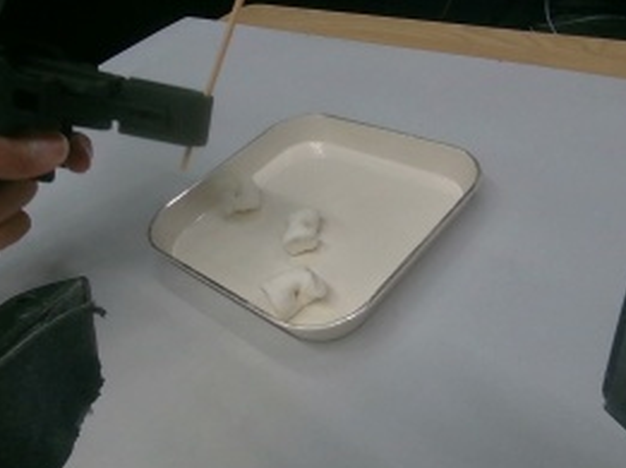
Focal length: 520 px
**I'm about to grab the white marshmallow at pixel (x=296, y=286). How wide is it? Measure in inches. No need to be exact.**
around 1 in

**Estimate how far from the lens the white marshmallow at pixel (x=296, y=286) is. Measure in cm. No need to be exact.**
around 25 cm

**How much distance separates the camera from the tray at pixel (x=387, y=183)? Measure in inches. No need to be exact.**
around 12 in

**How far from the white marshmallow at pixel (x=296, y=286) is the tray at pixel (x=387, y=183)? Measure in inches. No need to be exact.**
around 4 in

